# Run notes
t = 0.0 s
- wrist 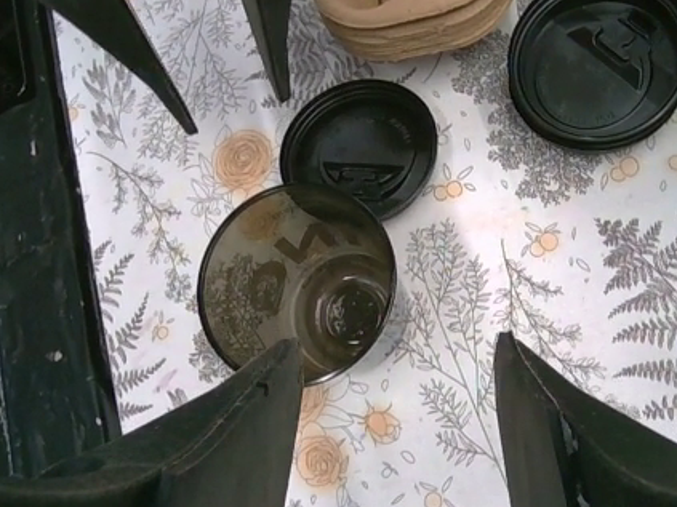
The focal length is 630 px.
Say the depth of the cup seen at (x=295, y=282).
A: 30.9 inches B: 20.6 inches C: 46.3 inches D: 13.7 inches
D
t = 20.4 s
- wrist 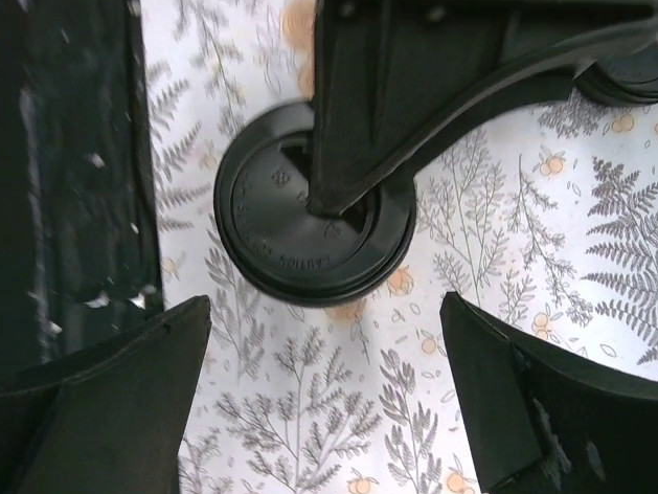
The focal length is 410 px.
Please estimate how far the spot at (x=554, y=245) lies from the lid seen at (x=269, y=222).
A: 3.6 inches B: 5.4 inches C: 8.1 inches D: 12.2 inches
C
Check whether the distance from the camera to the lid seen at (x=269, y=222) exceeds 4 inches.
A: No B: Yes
B
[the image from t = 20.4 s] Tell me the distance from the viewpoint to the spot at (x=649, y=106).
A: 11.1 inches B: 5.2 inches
A
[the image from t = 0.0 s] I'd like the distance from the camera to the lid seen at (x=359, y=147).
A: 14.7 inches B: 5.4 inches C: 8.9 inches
A
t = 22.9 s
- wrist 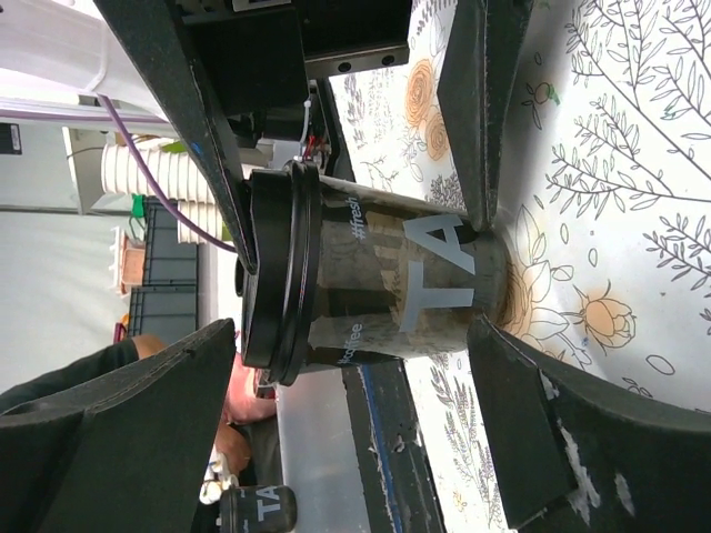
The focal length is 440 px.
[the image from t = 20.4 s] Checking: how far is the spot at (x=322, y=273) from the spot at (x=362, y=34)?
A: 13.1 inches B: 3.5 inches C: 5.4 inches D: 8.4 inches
B
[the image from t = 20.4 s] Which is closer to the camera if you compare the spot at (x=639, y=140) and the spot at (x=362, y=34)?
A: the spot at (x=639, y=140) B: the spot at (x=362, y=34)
B
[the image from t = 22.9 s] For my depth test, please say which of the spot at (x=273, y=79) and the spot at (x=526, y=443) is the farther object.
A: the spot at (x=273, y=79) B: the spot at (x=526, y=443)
A
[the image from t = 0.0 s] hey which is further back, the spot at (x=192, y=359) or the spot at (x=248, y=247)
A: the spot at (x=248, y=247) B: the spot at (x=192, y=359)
B
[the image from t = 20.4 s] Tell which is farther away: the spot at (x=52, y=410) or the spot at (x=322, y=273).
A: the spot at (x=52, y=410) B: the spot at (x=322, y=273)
B
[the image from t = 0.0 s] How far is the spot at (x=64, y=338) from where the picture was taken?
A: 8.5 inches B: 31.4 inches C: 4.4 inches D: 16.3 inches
D
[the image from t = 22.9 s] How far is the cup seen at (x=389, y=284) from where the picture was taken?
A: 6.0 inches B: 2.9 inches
A
